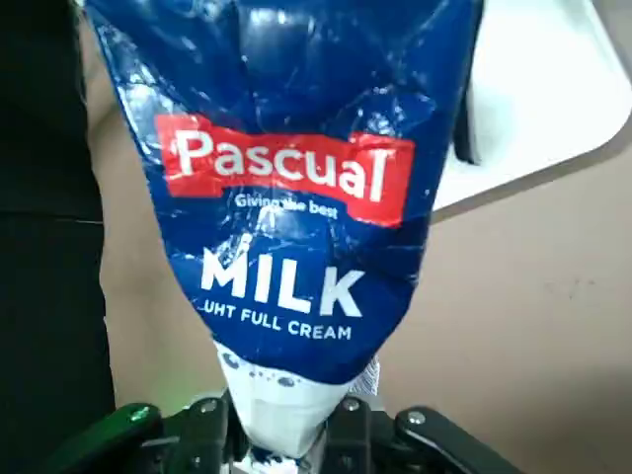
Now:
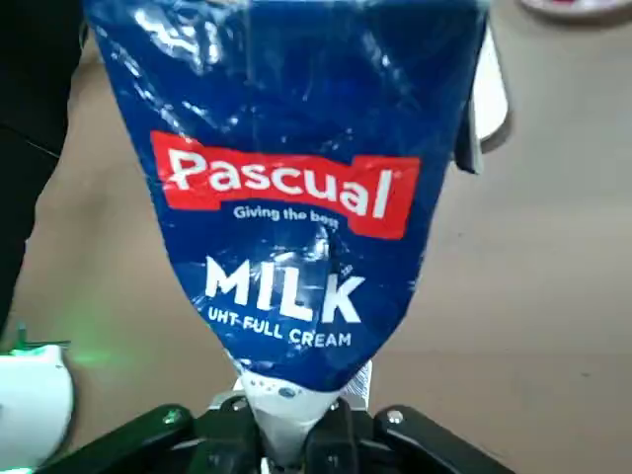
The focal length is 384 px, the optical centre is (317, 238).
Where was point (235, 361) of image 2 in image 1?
moved
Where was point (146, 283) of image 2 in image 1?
hidden
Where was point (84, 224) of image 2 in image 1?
[146, 296]
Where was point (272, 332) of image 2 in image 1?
moved
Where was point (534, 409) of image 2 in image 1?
out of view
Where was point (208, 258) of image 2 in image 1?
moved
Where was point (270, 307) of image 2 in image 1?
moved
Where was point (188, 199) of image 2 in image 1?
moved
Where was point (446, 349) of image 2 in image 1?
[602, 436]
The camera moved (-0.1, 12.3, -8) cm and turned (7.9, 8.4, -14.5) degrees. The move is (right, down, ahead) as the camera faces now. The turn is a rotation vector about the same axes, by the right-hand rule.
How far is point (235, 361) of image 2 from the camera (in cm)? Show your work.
In image 1: it moved, so can't triangulate
Estimated depth ~ 8.0 cm
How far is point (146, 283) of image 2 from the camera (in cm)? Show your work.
In image 1: hidden, so can't triangulate
Estimated depth ~ 56.2 cm
